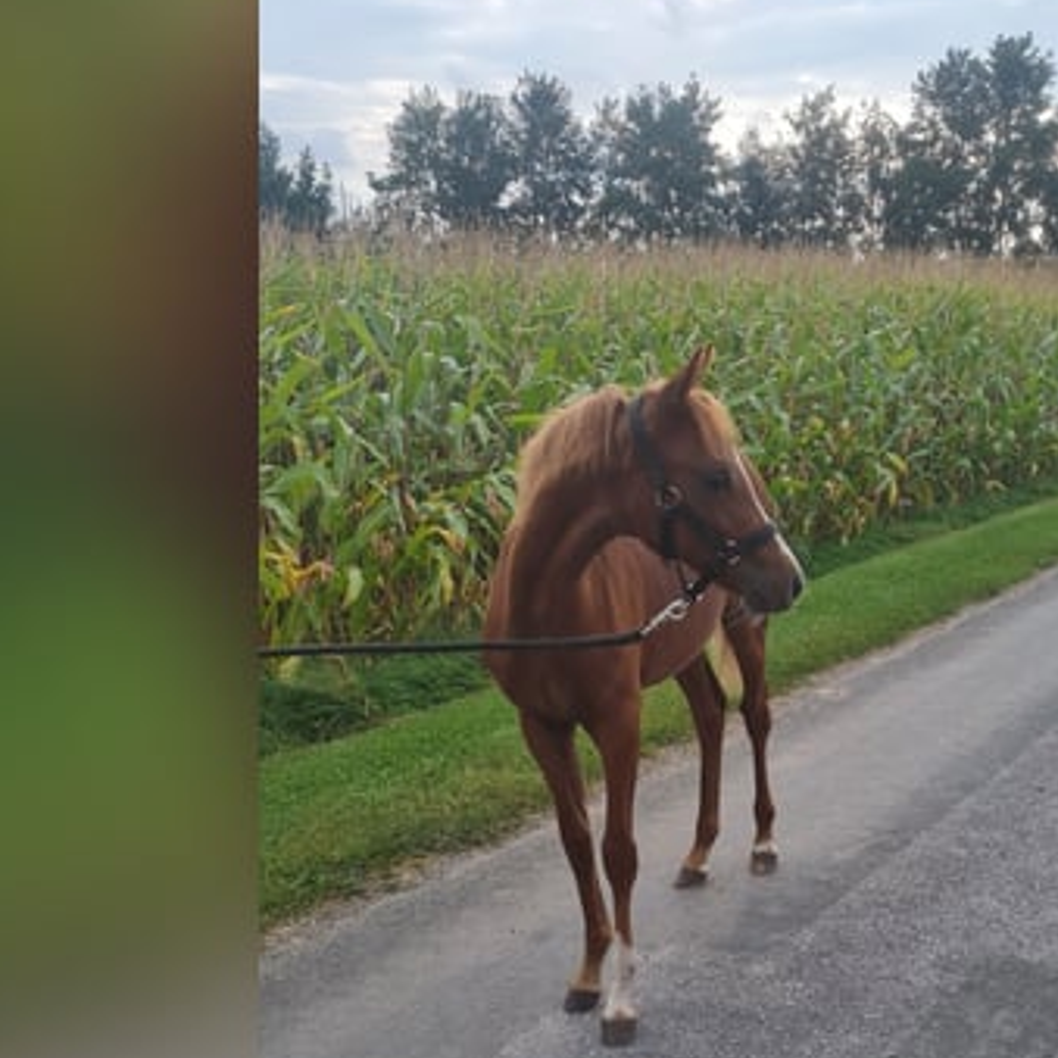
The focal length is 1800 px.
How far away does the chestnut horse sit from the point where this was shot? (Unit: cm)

Somewhere near 442 centimetres.

